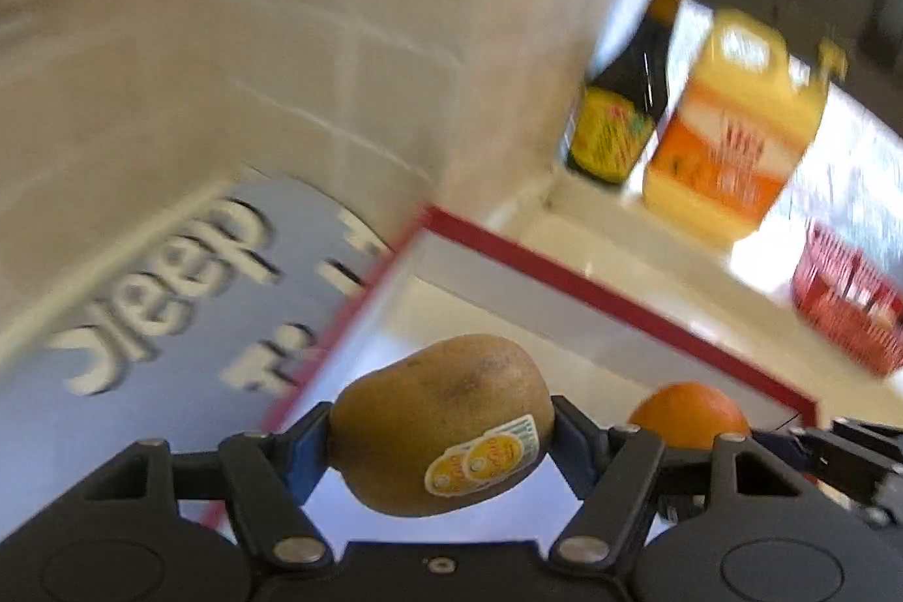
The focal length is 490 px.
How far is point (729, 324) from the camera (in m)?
0.455
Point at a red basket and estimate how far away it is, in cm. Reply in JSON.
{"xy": [857, 309], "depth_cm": 36.7}
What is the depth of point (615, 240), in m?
0.504
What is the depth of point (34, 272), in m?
0.246
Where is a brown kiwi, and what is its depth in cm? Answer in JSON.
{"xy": [439, 417], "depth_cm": 11.5}
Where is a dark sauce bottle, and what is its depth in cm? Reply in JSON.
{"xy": [625, 97], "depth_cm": 42.2}
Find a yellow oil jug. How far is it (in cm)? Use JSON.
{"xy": [739, 130], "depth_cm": 38.4}
